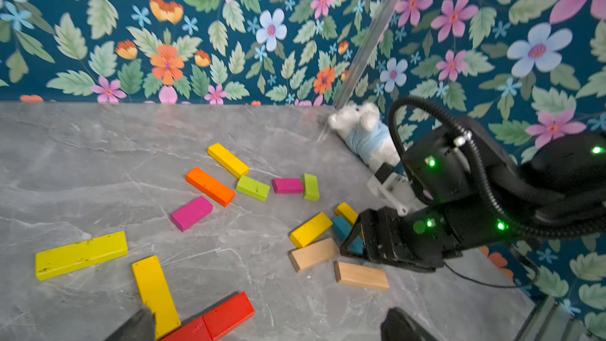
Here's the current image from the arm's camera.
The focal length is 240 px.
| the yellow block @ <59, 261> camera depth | 27.5 centimetres |
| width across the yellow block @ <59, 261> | 3.0 centimetres |
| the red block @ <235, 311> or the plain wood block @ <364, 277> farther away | the plain wood block |
